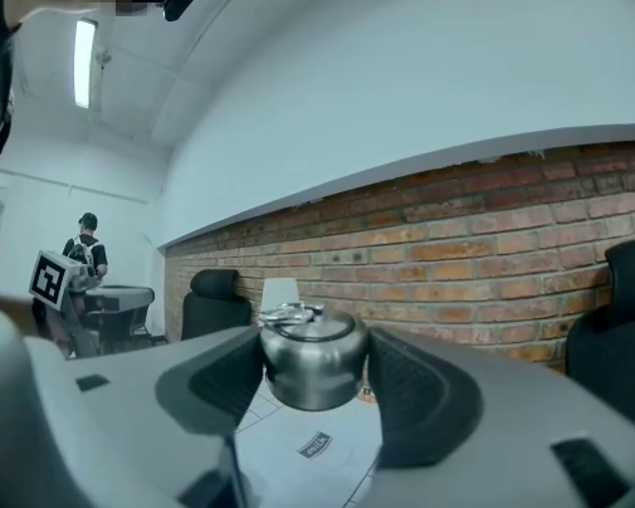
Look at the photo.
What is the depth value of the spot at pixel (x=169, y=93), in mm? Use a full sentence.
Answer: Measured from the camera, the spot at pixel (x=169, y=93) is 1487 mm away.
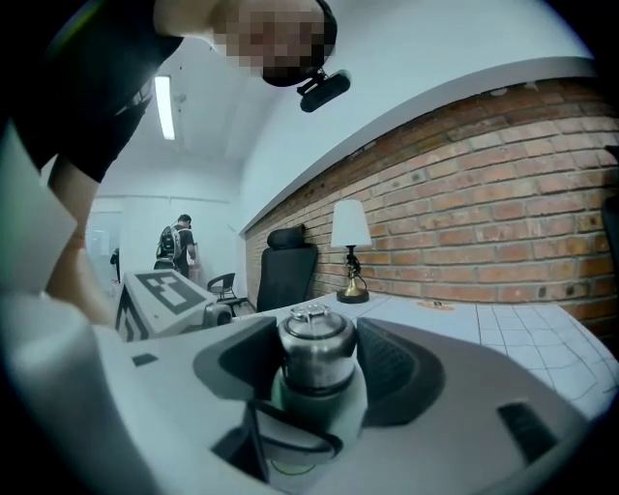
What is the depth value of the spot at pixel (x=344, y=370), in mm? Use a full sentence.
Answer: Measured from the camera, the spot at pixel (x=344, y=370) is 81 mm away.
